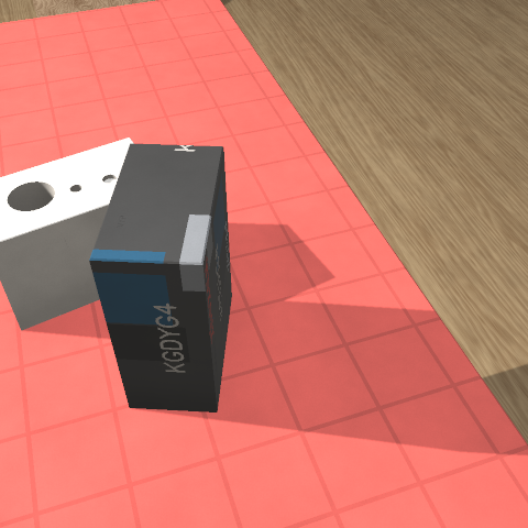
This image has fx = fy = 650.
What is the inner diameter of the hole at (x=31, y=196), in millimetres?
30
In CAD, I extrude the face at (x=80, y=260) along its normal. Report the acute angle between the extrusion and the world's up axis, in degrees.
90
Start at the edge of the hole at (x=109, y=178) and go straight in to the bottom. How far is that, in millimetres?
3
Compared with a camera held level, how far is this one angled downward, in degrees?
45
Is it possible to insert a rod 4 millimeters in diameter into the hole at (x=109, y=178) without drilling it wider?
Yep
